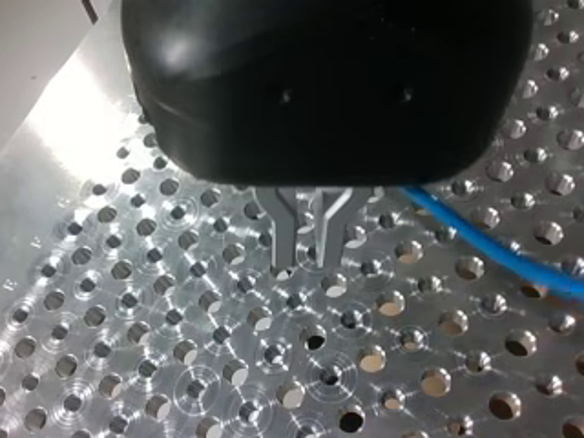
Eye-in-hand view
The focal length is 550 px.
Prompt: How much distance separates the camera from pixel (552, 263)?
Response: 18.4 cm

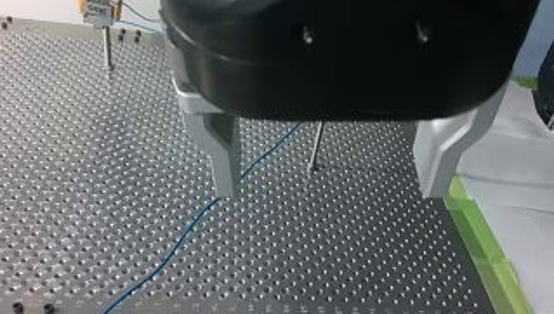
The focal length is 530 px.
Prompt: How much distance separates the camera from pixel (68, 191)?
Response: 68.4 cm

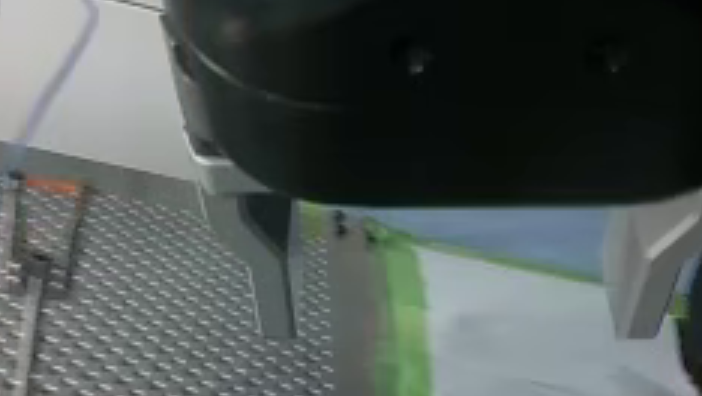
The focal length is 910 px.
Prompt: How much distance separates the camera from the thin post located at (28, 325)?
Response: 44.3 cm

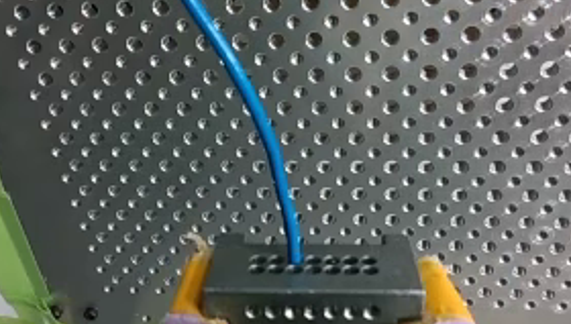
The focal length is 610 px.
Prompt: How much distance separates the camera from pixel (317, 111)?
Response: 35.2 cm

